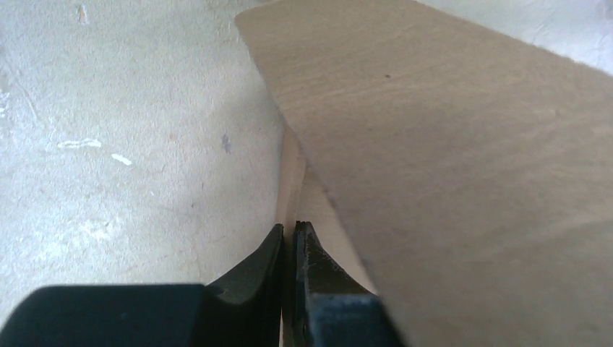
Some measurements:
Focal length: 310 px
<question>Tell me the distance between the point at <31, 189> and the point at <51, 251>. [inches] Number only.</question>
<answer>1.2</answer>
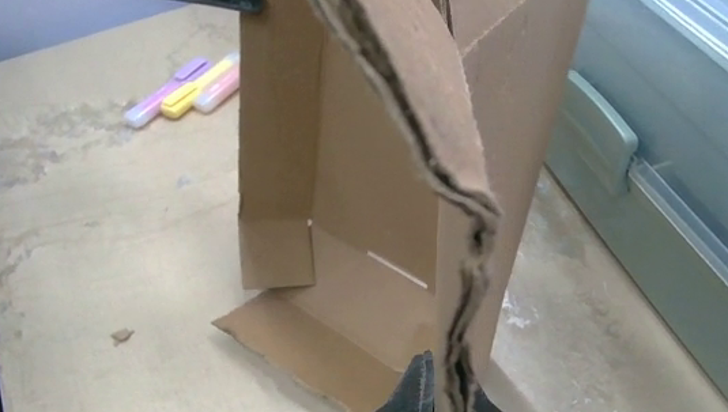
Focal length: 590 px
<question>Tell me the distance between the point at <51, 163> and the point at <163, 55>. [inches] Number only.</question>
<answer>7.8</answer>
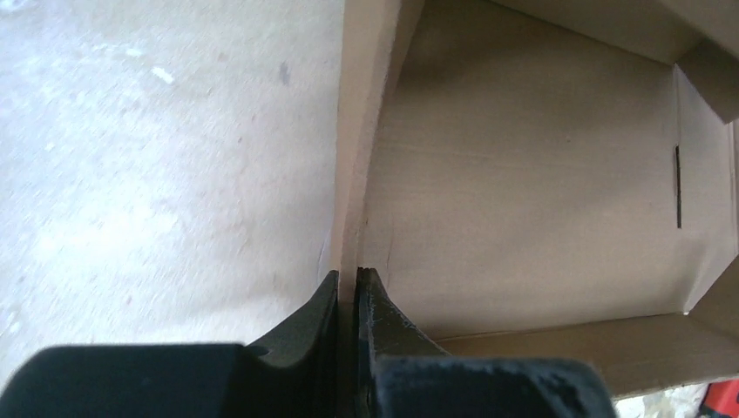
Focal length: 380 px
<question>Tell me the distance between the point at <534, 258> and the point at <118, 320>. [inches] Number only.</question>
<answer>8.9</answer>
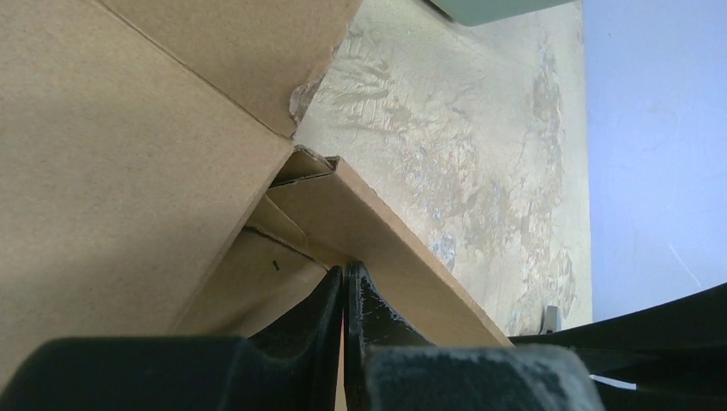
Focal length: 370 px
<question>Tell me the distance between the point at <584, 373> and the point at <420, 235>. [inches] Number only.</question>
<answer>7.5</answer>
